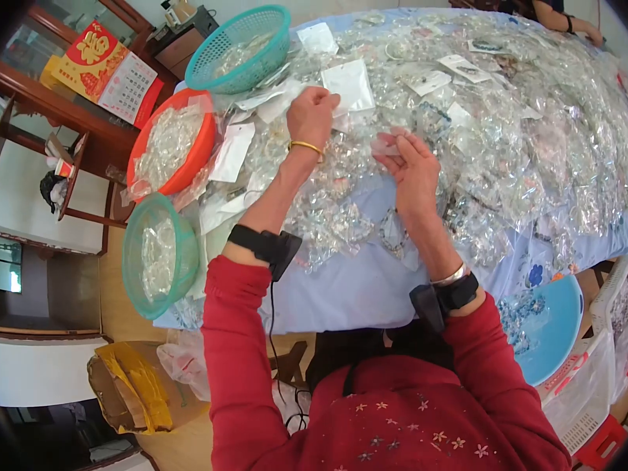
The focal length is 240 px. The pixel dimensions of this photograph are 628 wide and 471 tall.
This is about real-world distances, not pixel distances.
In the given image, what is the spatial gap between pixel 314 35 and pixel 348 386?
0.766 meters

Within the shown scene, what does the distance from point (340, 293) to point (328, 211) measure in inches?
5.05

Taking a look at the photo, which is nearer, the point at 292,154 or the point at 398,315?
the point at 292,154

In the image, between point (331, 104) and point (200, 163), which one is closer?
point (331, 104)

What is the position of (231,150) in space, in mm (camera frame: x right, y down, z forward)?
(-156, -159, 413)

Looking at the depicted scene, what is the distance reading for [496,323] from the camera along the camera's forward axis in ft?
0.772

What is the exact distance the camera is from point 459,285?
0.853 ft

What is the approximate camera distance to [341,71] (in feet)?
1.229

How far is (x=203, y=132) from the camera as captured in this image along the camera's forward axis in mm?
403

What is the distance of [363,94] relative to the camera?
356 mm

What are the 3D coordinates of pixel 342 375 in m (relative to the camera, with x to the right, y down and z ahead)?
(0.055, 0.279, 0.418)

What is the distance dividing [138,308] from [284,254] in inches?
13.12

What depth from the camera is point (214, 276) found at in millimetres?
251

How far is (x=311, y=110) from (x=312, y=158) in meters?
0.068

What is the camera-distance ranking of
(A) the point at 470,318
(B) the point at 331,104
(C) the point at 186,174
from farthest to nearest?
(C) the point at 186,174 → (B) the point at 331,104 → (A) the point at 470,318

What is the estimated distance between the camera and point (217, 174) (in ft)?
1.367

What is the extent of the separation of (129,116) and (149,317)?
3.665 ft

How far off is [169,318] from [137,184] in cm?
31.8

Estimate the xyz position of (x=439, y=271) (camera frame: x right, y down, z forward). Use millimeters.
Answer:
(162, 47, 279)

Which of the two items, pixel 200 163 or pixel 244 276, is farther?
pixel 200 163

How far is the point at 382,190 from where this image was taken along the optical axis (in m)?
0.368

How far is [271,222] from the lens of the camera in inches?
10.97

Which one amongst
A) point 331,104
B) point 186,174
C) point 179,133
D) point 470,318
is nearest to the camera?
point 470,318
